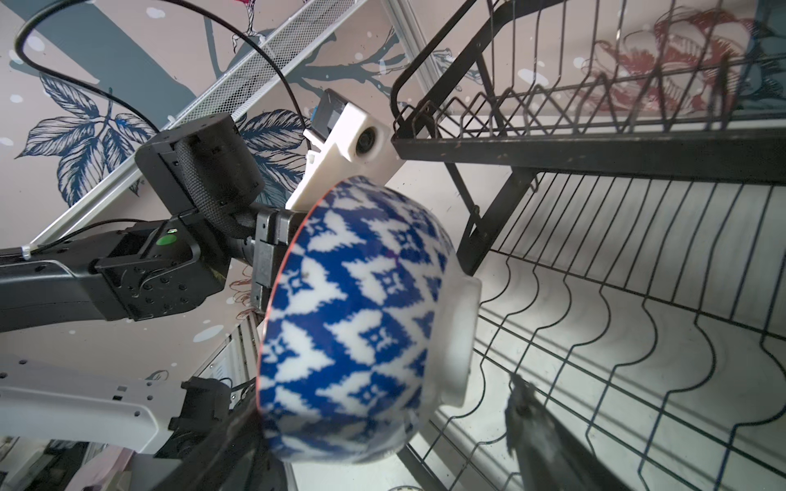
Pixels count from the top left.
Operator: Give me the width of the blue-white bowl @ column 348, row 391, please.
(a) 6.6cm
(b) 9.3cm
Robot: (a) 6.6cm
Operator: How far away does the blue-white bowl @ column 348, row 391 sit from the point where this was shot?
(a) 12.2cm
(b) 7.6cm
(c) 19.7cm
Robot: (b) 7.6cm
